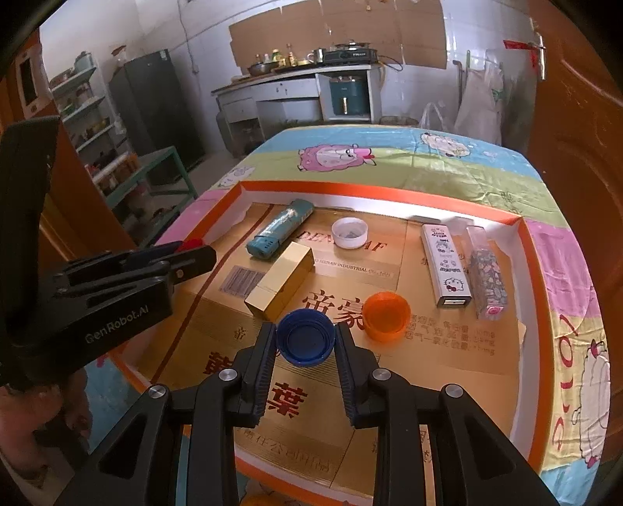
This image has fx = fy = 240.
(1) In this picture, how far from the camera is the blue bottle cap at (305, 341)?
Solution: about 12cm
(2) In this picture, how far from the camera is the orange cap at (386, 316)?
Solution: about 14cm
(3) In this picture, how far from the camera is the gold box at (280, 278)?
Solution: about 16cm
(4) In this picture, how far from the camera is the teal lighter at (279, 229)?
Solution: about 21cm
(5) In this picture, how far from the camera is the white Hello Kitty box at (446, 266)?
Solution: about 15cm
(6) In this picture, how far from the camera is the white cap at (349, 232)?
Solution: about 20cm
